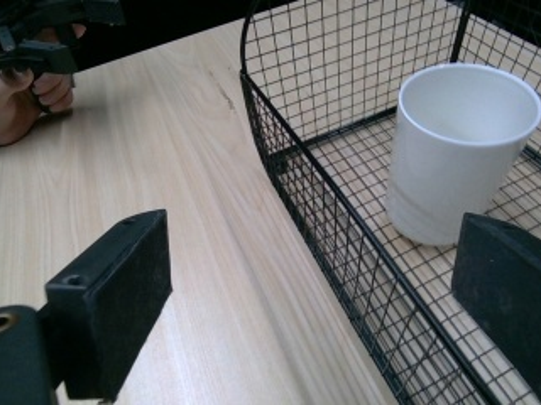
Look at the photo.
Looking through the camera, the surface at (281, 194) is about 31.6 centimetres away.
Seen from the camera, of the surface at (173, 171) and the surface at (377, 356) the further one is the surface at (173, 171).
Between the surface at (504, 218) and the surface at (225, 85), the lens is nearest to the surface at (504, 218).
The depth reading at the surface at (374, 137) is 34.6 centimetres.
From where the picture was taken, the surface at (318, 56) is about 44.7 centimetres away.
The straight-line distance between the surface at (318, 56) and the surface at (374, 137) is 16.0 centimetres.
